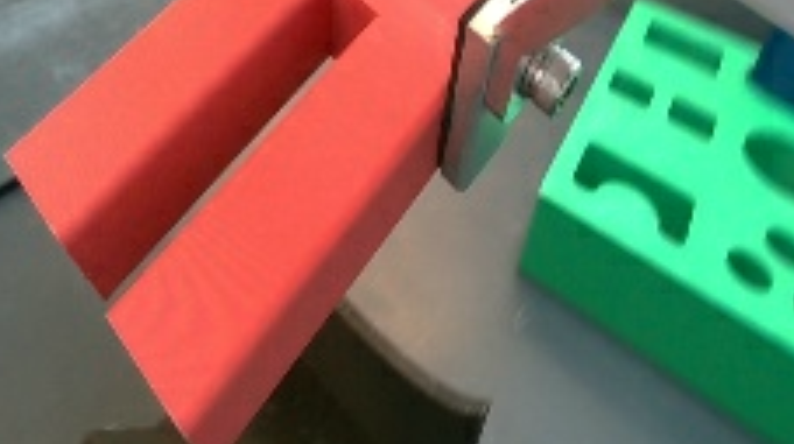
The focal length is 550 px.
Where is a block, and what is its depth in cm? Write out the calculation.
Position in the image: (669, 211)
Opposite edges: (652, 358), (781, 106)
Size in the image = sqrt((781 - 652)^2 + (358 - 106)^2) = 283 px
Real size ≈ 18.1 cm
Distance = focal length * real size / size in the image = 550 * 18.1 / 283 = 35.2 cm
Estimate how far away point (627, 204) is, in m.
0.303
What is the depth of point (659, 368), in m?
0.301
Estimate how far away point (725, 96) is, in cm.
37.5
